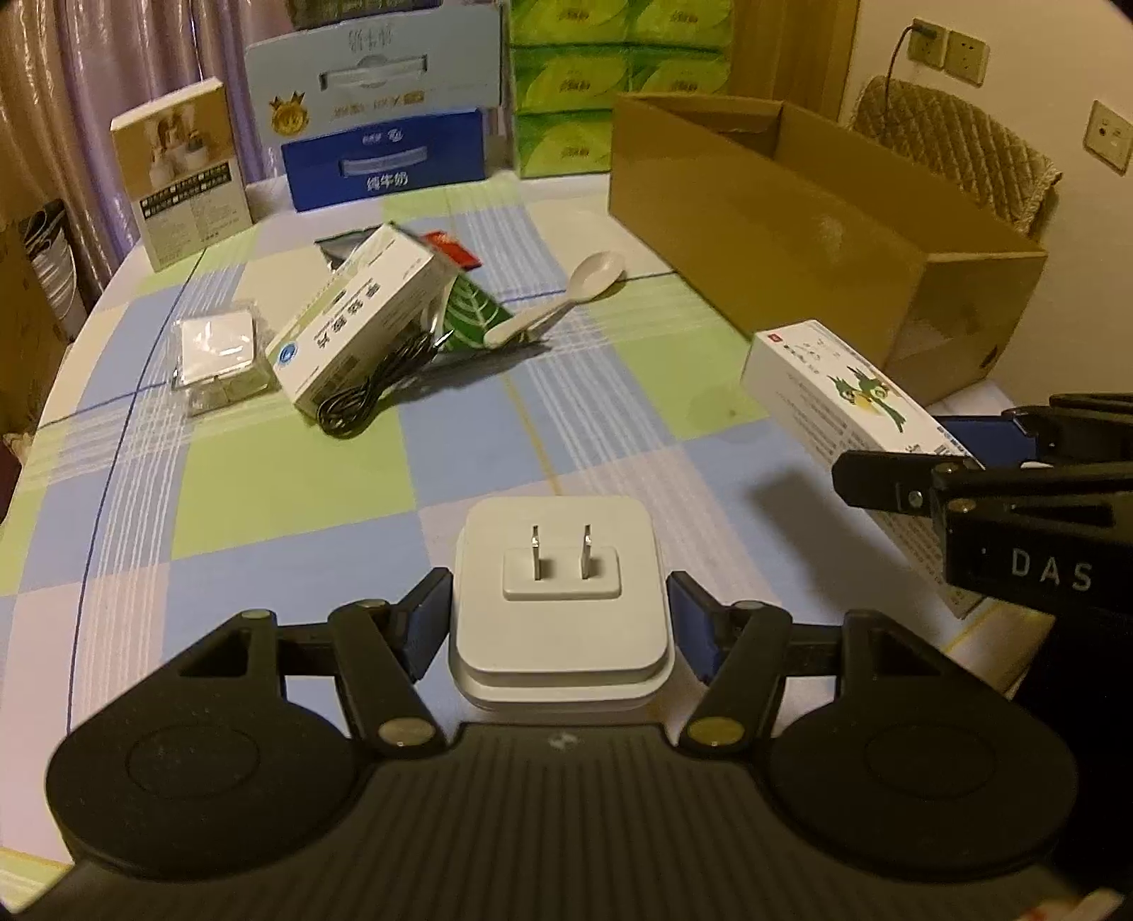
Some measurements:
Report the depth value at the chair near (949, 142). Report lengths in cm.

About 58cm

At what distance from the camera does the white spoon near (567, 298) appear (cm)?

About 38cm

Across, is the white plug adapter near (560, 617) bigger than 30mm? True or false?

True

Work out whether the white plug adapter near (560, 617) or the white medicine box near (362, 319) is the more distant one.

The white medicine box

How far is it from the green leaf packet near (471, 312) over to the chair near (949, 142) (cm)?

About 85cm

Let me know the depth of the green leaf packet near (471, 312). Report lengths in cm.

About 33cm

